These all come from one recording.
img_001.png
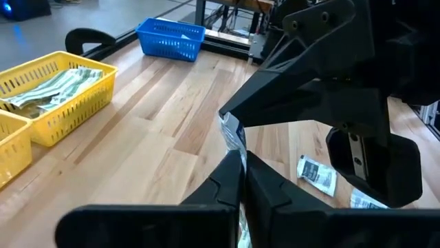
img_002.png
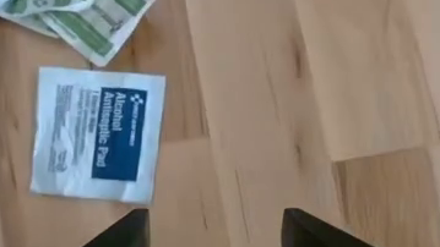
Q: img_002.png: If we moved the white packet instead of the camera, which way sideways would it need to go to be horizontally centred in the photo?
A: right
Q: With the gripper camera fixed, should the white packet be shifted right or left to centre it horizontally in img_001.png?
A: left
